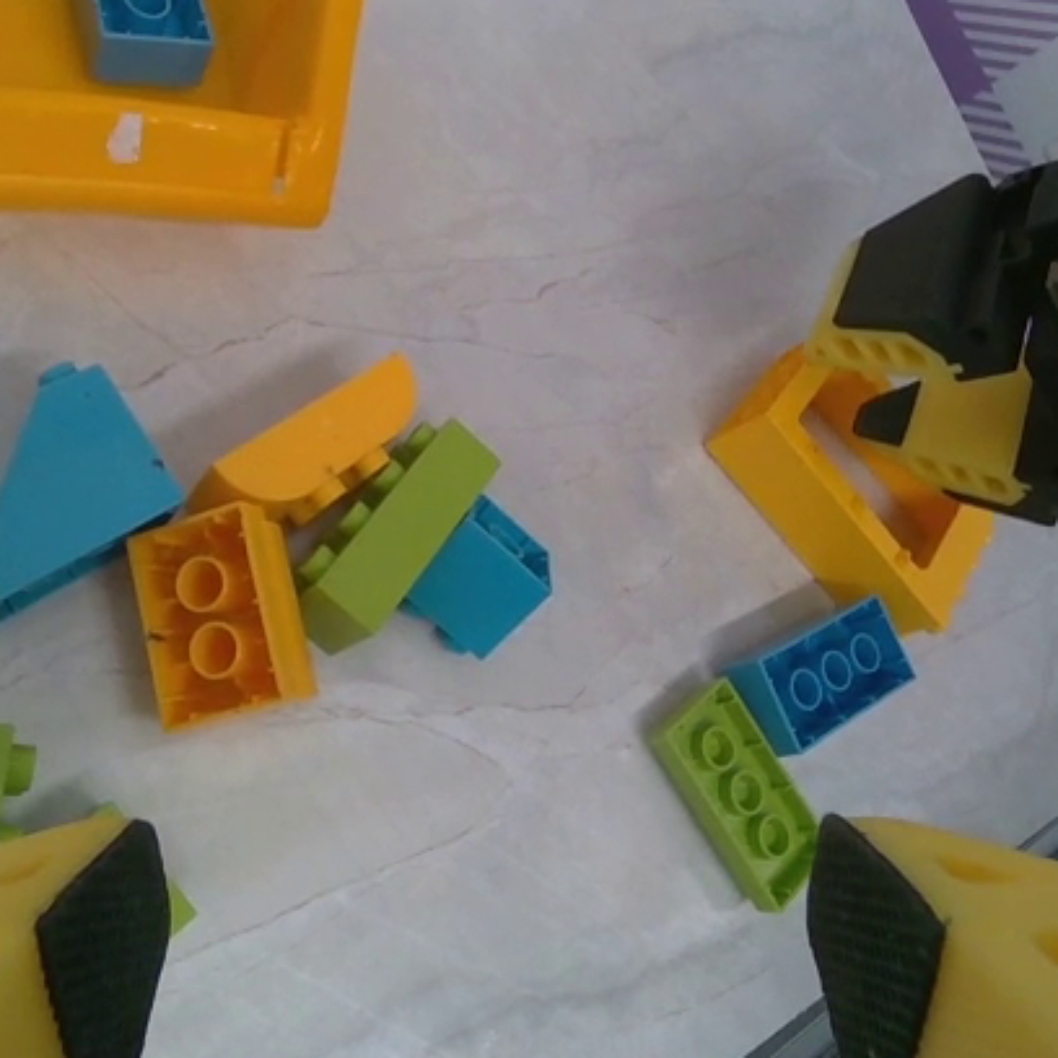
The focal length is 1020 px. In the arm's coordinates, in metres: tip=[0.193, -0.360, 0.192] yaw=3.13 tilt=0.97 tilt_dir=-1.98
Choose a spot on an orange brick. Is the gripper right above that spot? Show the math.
Orange brick: pixel (216, 621)
Spot straight below the gripper: (111, 906)
Offset right in the image ≈ 0.011 m
Offset up in the image ≈ 0.062 m
Image right, in the arm's axes = (cos(yaw), sin(yaw)) = (cos(3.13), sin(3.13)) = (-1.000, 0.012)
Image up, in the arm's axes = (-sin(yaw), cos(yaw)) = (-0.012, -1.000)
Move = offset right × image right + offset up × image up = 0.011 × (-1.000, 0.012) + 0.062 × (-0.012, -1.000) = (-0.012, -0.062) m
Goal = tip + move = (0.193, -0.360) + (-0.012, -0.062) = (0.181, -0.422) m
Distance to move = √((-0.012)² + (-0.062)²) = 0.063 m
Lined up (within 0.02 m)? 0.063 ≥ 0.02, so no
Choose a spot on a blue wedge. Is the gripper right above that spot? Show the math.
Blue wedge: pixel (68, 486)
Spot straight below the gripper: (111, 906)
Offset right in the image ≈ -0.027 m
Offset up in the image ≈ 0.086 m
Image right, in the arm's axes = (cos(yaw), sin(yaw)) = (cos(3.13), sin(3.13)) = (-1.000, 0.012)
Image up, in the arm's axes = (-sin(yaw), cos(yaw)) = (-0.012, -1.000)
Move = offset right × image right + offset up × image up = -0.027 × (-1.000, 0.012) + 0.086 × (-0.012, -1.000) = (0.026, -0.086) m
Goal = tip + move = (0.193, -0.360) + (0.026, -0.086) = (0.219, -0.446) m
Distance to move = √(0.026² + (-0.086)²) = 0.090 m
Lined up (within 0.02 m)? 0.090 ≥ 0.02, so no
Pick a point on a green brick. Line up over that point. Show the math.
Green brick: pixel (398, 532)
Spot straight below the gripper: (111, 906)
Offset right in the image ≈ 0.052 m
Offset up in the image ≈ 0.089 m
Image right, in the arm's axes = (cos(yaw), sin(yaw)) = (cos(3.13), sin(3.13)) = (-1.000, 0.012)
Image up, in the arm's axes = (-sin(yaw), cos(yaw)) = (-0.012, -1.000)
Move = offset right × image right + offset up × image up = 0.052 × (-1.000, 0.012) + 0.089 × (-0.012, -1.000) = (-0.053, -0.088) m
Goal = tip + move = (0.193, -0.360) + (-0.053, -0.088) = (0.140, -0.448) m
Distance to move = √((-0.053)² + (-0.088)²) = 0.103 m
Lined up before the move (within 0.02 m)? 0.103 ≥ 0.02, so no
